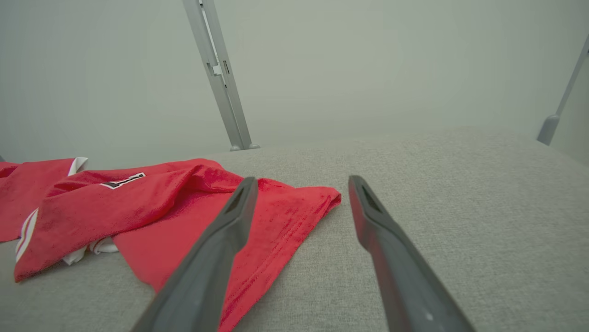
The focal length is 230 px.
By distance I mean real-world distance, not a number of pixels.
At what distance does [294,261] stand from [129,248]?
164 mm

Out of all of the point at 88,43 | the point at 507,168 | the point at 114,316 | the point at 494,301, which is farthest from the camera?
the point at 88,43

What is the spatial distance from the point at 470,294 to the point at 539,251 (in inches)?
3.33

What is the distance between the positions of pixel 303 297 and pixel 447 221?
16.2cm

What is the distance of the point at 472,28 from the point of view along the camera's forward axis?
550mm

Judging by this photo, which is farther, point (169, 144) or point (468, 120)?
point (169, 144)

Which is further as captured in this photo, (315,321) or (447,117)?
(447,117)

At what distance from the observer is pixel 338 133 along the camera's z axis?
2.376 ft

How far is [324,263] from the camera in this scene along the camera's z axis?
0.207 meters

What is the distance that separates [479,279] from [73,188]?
1.407 ft

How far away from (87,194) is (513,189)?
489 millimetres

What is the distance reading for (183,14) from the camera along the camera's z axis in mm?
580

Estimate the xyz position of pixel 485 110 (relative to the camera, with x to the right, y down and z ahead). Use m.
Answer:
(0.561, -0.159, 0.652)

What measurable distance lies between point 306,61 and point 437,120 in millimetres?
428

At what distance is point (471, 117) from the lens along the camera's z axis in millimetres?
666

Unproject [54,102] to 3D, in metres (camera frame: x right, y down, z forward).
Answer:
(-0.808, -0.211, 0.727)

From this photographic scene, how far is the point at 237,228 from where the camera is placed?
0.084m

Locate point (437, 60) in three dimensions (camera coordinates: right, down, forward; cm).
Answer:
(38.2, -27.8, 59.5)

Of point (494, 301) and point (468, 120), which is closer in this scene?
point (494, 301)

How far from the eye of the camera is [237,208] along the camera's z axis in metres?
0.090

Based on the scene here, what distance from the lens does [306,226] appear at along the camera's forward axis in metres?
0.231

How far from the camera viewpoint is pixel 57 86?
0.698 metres

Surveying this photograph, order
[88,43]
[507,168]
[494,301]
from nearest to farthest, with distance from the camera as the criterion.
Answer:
[494,301], [507,168], [88,43]
